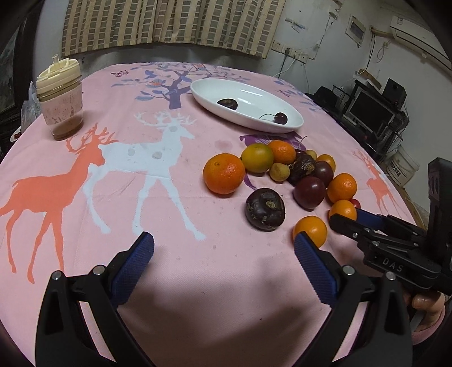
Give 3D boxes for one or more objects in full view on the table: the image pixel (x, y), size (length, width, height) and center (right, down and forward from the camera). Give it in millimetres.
orange fruit: [223, 173]; [36, 34, 31]; [-3, -6, 176] mm

